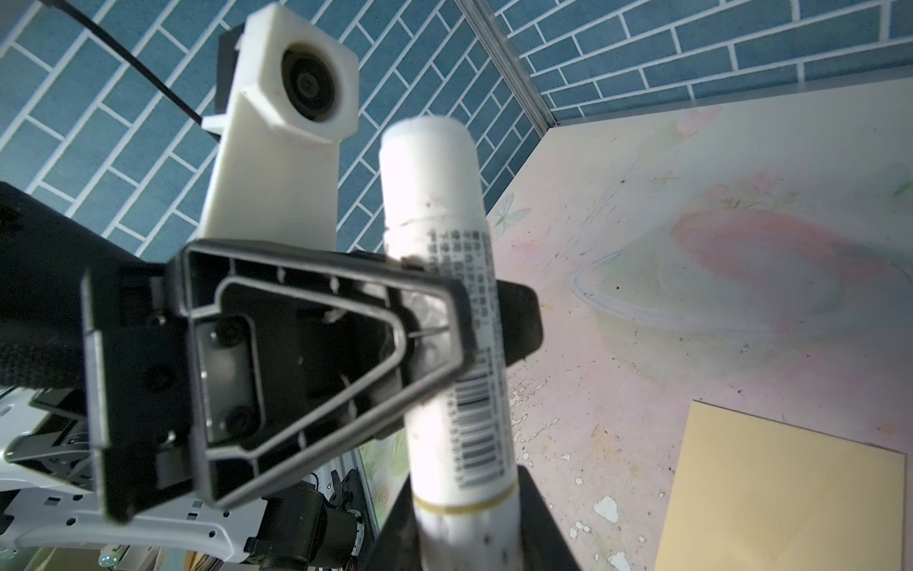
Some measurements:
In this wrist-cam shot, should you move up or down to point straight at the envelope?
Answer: Down
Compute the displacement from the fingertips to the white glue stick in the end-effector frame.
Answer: Left 0 mm, then up 36 mm, then back 13 mm
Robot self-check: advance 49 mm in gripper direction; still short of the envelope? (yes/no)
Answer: Yes
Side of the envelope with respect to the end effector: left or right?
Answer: Right
